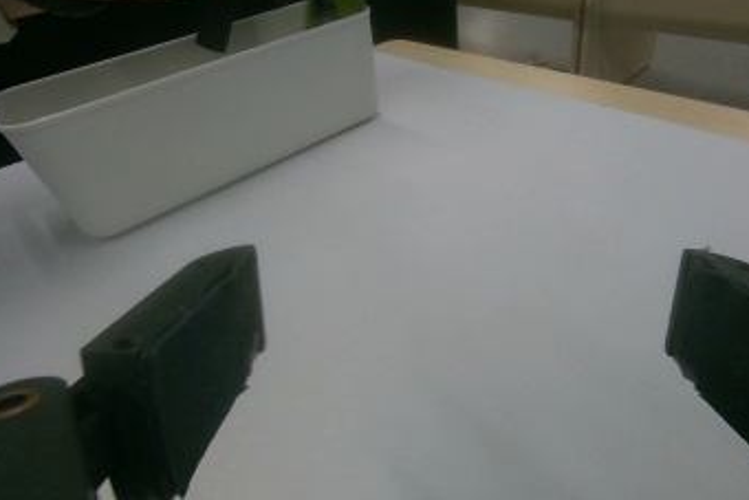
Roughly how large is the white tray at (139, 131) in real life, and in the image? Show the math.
Physical size ≈ 25.5 cm
Edges: (36, 169), (374, 69)
Size in pixels = sqrt((374 - 36)^2 + (169 - 69)^2) = 352 px
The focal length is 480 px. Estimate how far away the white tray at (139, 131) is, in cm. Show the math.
Distance = focal length * physical size / size in pixels = 480 * 25.5 / 352 = 34.8 cm
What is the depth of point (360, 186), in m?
0.36
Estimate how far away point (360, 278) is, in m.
0.28
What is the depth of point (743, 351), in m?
0.08
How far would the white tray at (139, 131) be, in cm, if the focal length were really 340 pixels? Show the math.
Distance = focal length * physical size / size in pixels = 340 * 25.5 / 352 = 24.6 cm
